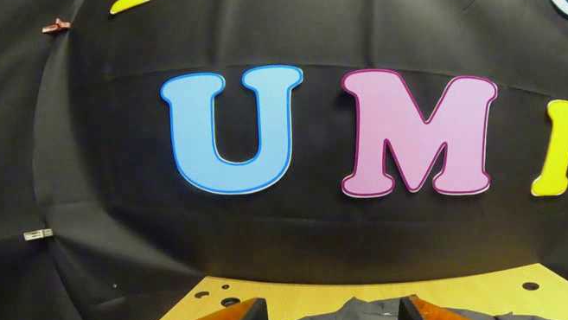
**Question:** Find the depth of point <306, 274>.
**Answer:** About 68.1cm.

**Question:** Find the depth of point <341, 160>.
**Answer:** About 56.9cm.

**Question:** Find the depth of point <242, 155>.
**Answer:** About 60.3cm.

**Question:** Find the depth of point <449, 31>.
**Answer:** About 47.1cm.

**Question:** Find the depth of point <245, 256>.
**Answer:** About 69.3cm.

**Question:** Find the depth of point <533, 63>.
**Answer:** About 42.5cm.

